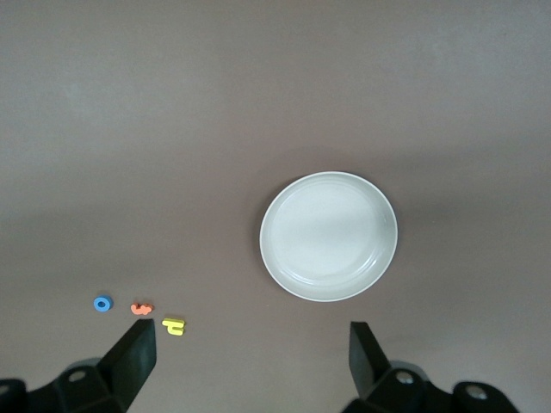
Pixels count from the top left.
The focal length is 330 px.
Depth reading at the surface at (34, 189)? 46.9 cm
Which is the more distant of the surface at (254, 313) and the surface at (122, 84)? The surface at (254, 313)
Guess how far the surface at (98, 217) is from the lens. 48.2 cm
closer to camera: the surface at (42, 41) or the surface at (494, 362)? The surface at (42, 41)
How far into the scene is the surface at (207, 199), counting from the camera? 47.9 cm
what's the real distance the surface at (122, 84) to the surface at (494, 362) 72.8 cm
